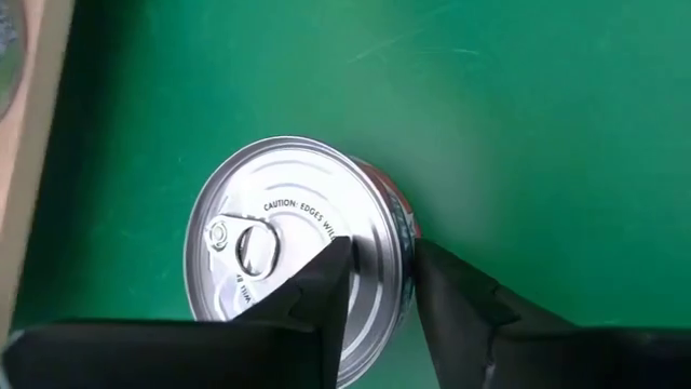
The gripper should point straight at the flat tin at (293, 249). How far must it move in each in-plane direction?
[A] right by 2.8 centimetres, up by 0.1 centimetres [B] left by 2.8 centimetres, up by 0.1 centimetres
[B] left by 2.8 centimetres, up by 0.1 centimetres
